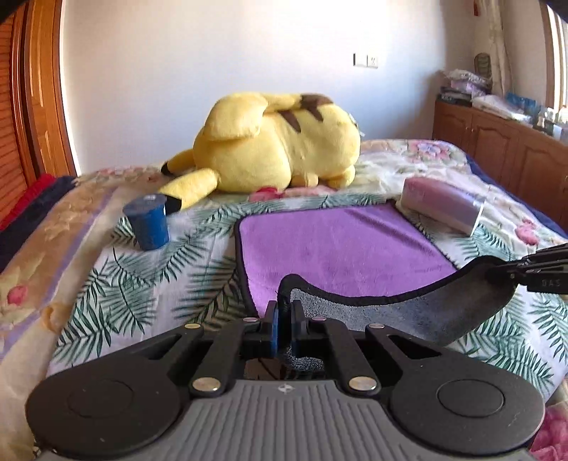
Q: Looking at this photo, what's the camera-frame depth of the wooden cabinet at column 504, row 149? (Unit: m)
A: Somewhere near 1.014 m.
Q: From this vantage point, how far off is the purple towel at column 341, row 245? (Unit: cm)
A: I'd say 35.5 cm.
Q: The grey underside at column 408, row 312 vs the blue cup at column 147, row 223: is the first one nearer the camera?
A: yes
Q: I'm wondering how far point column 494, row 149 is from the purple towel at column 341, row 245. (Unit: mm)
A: Straight line: 1446 mm.
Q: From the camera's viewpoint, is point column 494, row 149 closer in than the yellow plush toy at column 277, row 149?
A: no
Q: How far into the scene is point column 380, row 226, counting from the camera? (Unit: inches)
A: Close to 15.6 in.
